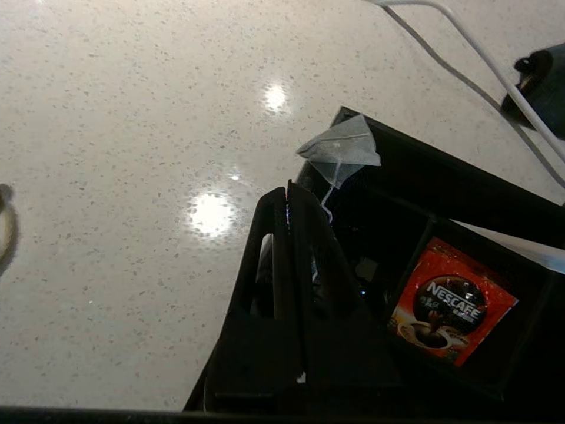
Q1. Is the red square packet seen at (452,300) at less than 100 mm from the camera?
[A] No
[B] Yes
A1. [A]

Q2. Hey, which is nearer the camera, the small pale greyish tea bag seen at (342,150) or the spot at pixel (66,230)?
[A] the small pale greyish tea bag seen at (342,150)
[B] the spot at pixel (66,230)
A2. [A]

Q3. Between the spot at pixel (446,76) and the spot at pixel (209,214), which is at greater depth?
[A] the spot at pixel (446,76)
[B] the spot at pixel (209,214)
A3. [A]

